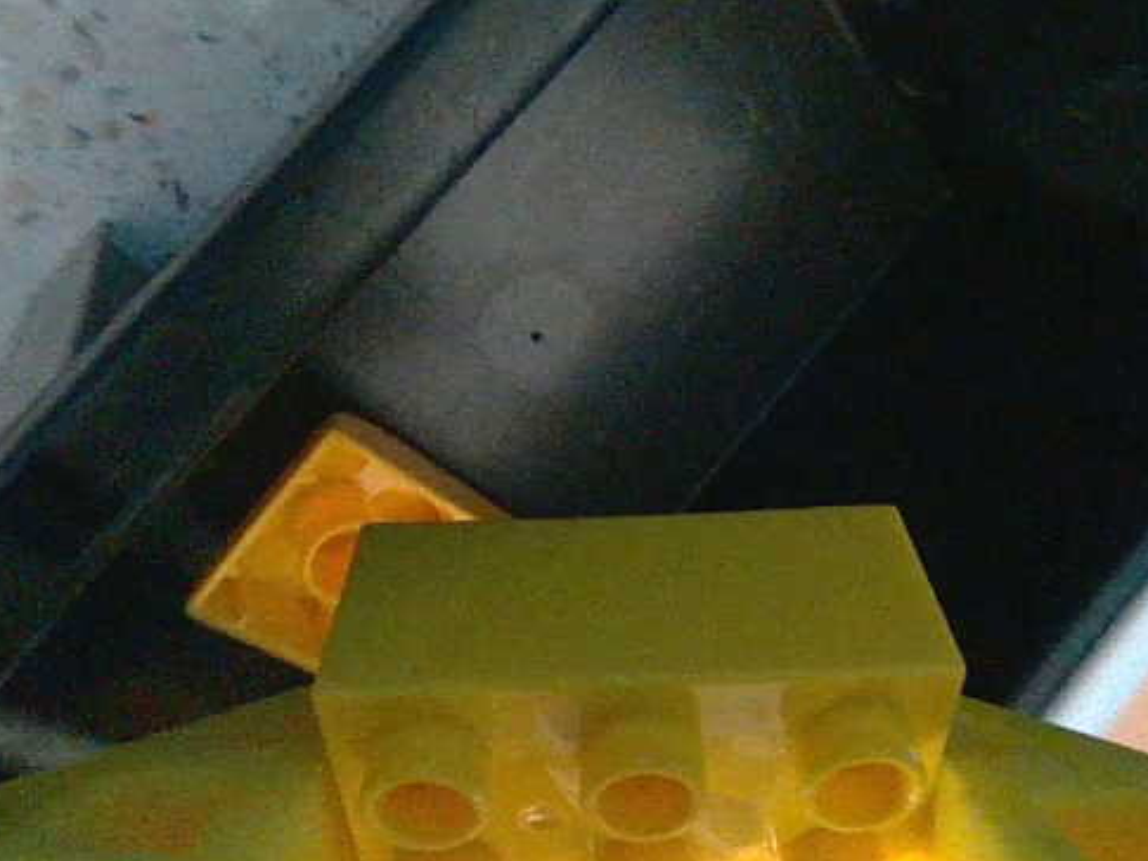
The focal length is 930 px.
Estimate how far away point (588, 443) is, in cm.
16.8
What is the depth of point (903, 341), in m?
0.172
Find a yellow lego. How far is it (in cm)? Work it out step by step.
Location: (621, 724)
Opposite edges: (327, 746), (949, 721)
Size in pixels = √((949 - 327)² + (746 - 721)²) = 623 px
True size ≈ 4.9 cm
Distance from the camera = focal length · true size / size in pixels = 930 · 4.9 / 623 = 7.3 cm
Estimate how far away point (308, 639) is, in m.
0.131
